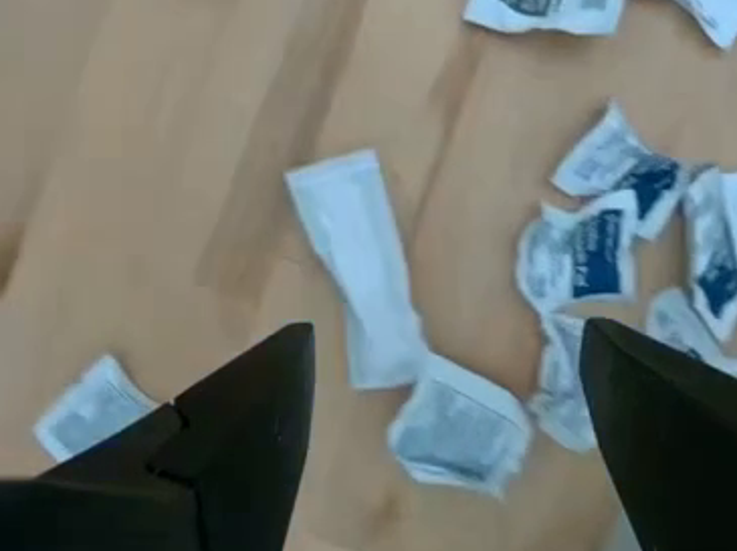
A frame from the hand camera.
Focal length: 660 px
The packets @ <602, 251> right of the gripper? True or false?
True.
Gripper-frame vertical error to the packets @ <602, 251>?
Down by 3.5 cm.
